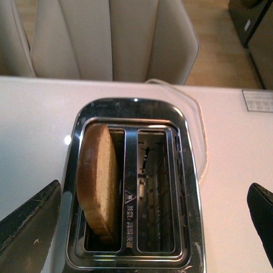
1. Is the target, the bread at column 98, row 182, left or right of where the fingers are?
left
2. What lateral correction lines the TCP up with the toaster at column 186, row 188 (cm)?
right by 5.0 centimetres
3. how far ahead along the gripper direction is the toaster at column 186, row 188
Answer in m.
about 0.119 metres
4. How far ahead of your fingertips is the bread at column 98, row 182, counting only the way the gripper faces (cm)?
about 9.3 centimetres
